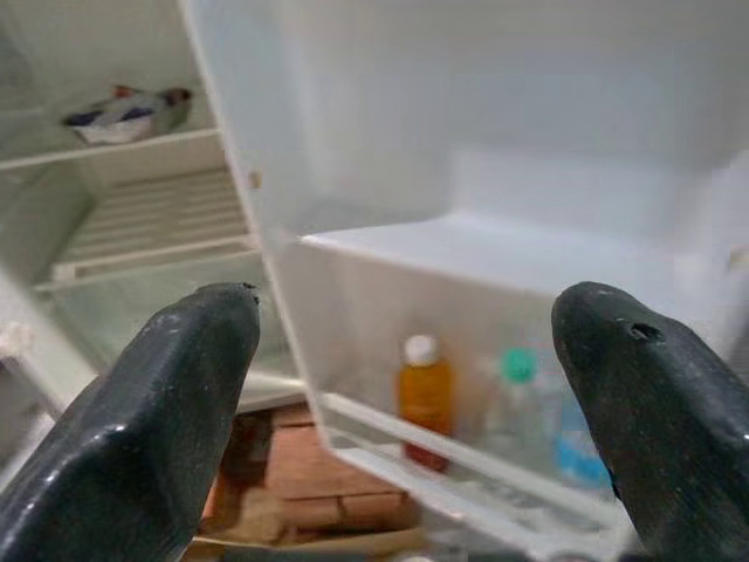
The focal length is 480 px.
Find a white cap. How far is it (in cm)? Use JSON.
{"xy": [423, 350], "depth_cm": 50.2}
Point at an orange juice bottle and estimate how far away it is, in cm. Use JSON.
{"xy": [425, 383], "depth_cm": 52.4}
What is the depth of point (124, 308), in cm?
74.1
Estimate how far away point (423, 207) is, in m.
0.424
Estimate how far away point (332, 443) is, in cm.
62.9
